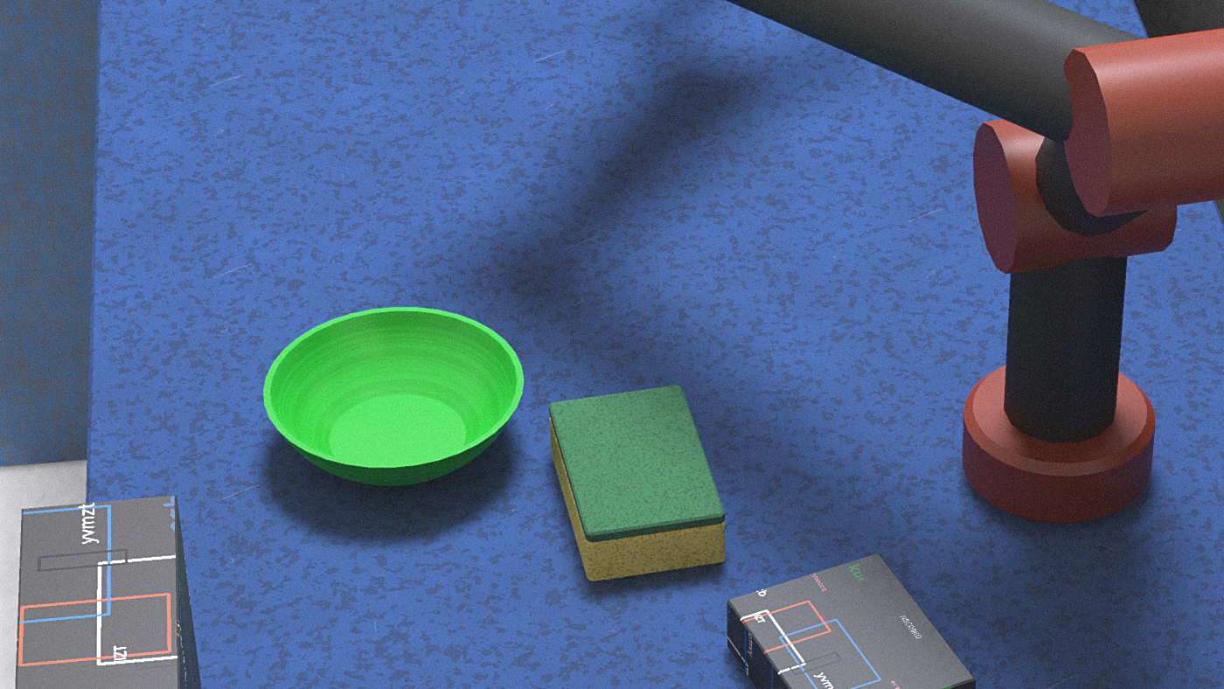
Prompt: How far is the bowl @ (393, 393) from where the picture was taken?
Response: 1.70 m

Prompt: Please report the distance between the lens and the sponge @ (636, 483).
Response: 1.61 m

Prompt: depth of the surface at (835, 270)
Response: 1.78 m

